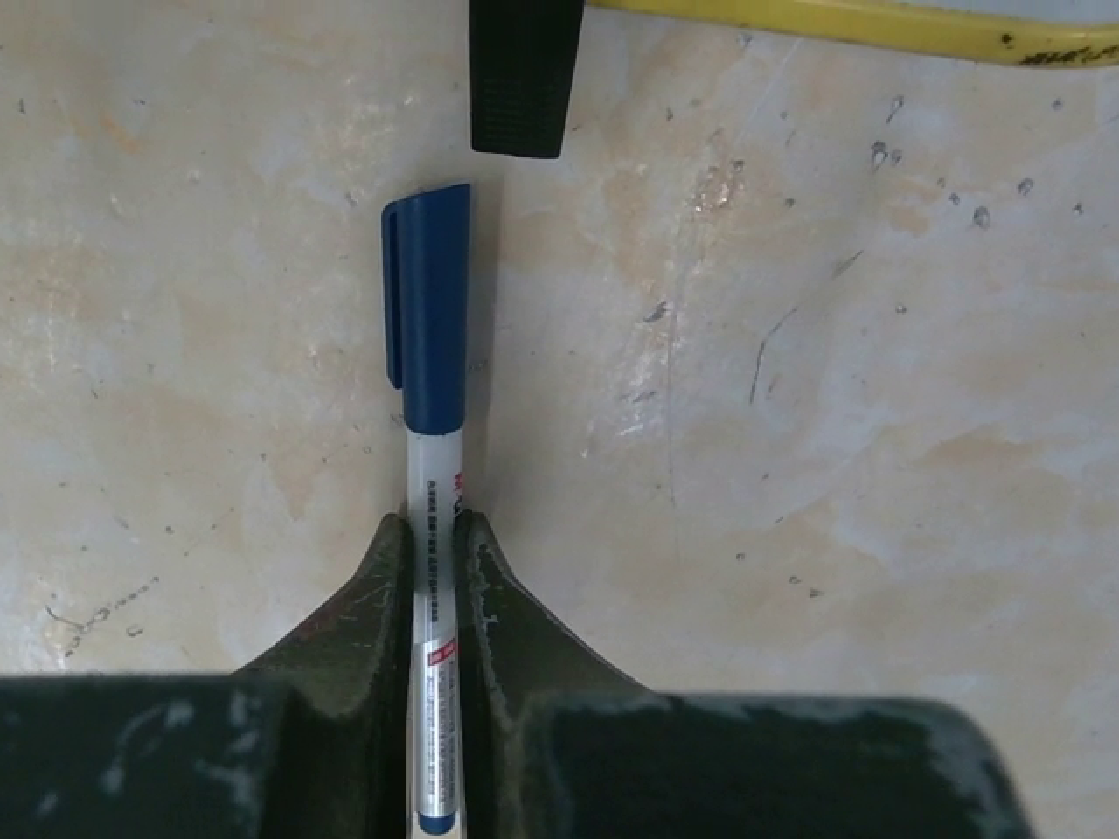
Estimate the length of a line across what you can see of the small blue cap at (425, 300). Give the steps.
Actual span ≈ 4.1 cm
Edges: (425, 193), (425, 434)
Span in the image = 434 - 193 = 241 px
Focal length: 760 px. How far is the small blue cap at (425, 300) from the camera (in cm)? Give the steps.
Depth = focal length × actual span / span in the image = 760 × 4.1 / 241 = 12.9 cm
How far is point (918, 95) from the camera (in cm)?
11.8
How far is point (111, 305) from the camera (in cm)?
13.6
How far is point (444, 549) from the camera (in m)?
0.121
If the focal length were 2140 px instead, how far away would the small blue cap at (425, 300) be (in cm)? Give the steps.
Depth = focal length × actual span / span in the image = 2140 × 4.1 / 241 = 36.4 cm
